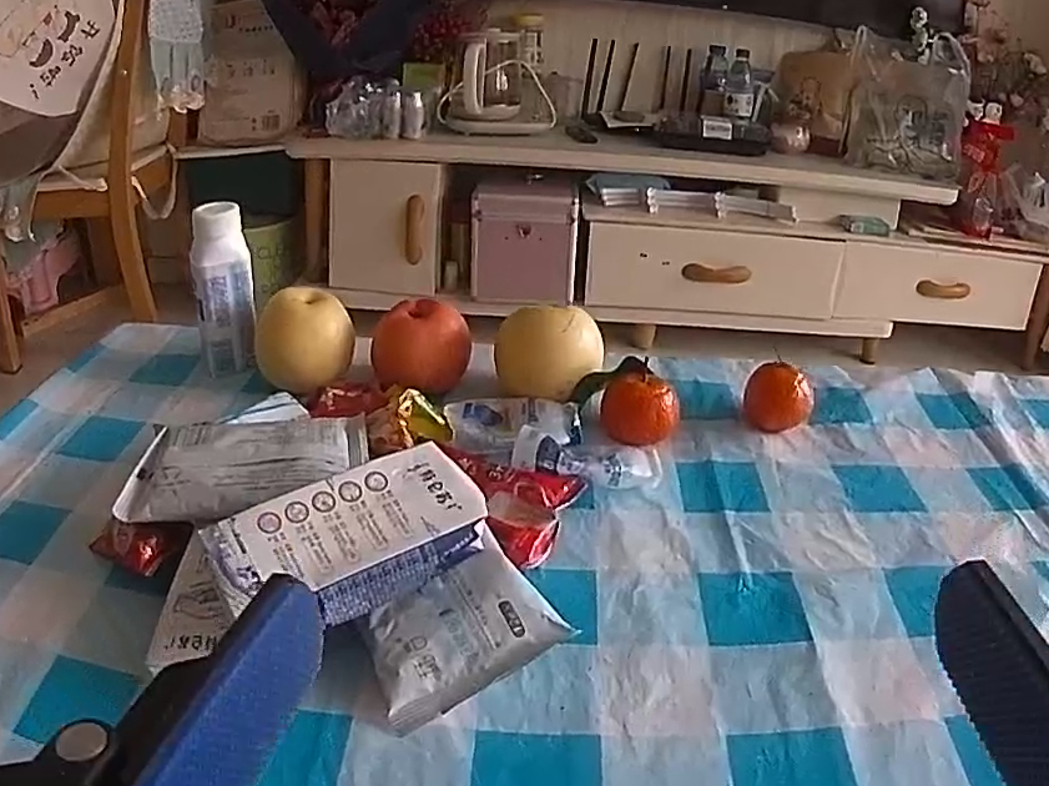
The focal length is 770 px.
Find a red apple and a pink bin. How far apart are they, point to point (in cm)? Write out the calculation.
Red apple: at (419, 338), depth ≈ 54.0 cm
Pink bin: at (523, 220), depth ≈ 151.1 cm
Gap in the image plane ≈ 27.4 cm
Depth gap = 151.1 - 54.0 = 97.1 cm
Straight-line distance = √(gap in the image plane² + depth gap²) = √(27.4² + 97.1²) = 100.9 cm
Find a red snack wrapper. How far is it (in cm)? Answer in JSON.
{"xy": [141, 547], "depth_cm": 34.1}
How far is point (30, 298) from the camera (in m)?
1.503
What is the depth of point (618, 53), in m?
1.704
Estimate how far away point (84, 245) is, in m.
1.726
